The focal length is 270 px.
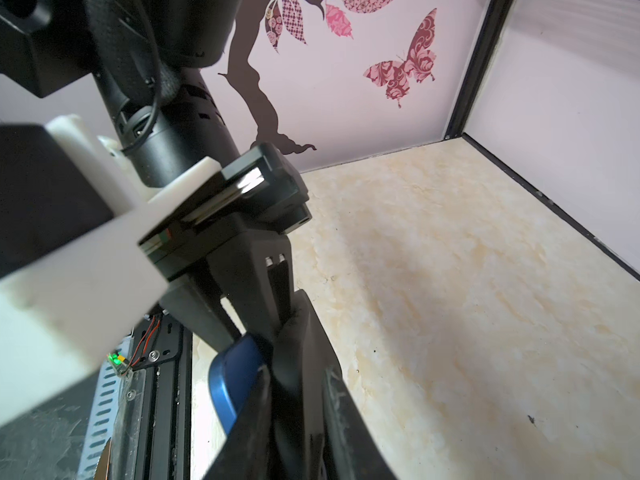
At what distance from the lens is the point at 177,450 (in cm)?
32.7

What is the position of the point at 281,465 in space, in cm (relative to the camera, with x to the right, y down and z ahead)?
(-1.1, 6.0, 7.8)

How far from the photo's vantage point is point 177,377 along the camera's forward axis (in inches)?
14.75

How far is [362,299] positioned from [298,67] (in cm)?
46.0

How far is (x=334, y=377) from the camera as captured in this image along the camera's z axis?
86mm

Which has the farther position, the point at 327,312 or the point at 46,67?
the point at 327,312

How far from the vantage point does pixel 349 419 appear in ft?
0.23

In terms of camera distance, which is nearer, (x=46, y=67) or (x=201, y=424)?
(x=46, y=67)

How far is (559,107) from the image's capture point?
557mm

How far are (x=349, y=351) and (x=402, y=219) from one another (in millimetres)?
277

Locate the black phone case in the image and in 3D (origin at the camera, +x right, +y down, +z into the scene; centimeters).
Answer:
(299, 353), at (-0.8, 3.7, 9.6)

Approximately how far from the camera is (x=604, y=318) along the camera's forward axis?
43.7cm

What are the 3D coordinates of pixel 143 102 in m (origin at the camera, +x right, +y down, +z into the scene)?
(-0.086, -0.063, 0.121)

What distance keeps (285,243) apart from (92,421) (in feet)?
1.31

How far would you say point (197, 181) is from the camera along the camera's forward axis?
94 mm

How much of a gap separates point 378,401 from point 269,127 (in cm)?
55.4

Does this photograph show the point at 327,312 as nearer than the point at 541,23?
Yes

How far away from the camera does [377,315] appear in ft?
1.43
